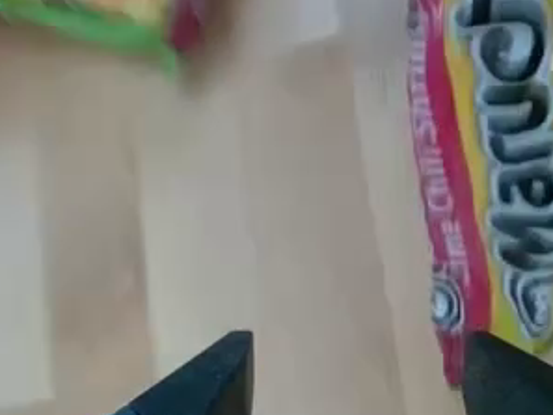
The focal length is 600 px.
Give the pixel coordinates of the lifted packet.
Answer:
(537,129)

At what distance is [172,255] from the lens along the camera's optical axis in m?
0.24

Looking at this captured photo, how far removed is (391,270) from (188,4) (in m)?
0.13

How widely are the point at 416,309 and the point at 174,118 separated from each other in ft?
0.41

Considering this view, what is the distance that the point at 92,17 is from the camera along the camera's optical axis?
0.812 ft

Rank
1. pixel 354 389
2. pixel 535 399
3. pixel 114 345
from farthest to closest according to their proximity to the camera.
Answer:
pixel 114 345
pixel 354 389
pixel 535 399

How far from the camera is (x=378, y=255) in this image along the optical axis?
21.7cm

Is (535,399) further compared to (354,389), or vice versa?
(354,389)

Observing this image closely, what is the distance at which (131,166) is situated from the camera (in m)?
0.25

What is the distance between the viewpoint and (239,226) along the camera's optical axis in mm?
235

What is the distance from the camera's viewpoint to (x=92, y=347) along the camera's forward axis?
0.794 feet

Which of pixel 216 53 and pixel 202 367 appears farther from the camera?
pixel 216 53

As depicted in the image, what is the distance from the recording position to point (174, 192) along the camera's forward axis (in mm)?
245

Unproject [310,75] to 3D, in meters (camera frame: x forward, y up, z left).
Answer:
(0.240, 0.051, -0.013)

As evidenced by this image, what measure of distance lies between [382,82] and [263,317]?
9.9cm

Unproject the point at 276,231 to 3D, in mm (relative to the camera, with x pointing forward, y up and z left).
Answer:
(230, -10, 0)

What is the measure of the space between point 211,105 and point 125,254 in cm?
7.0

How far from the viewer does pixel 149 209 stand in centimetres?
24.7
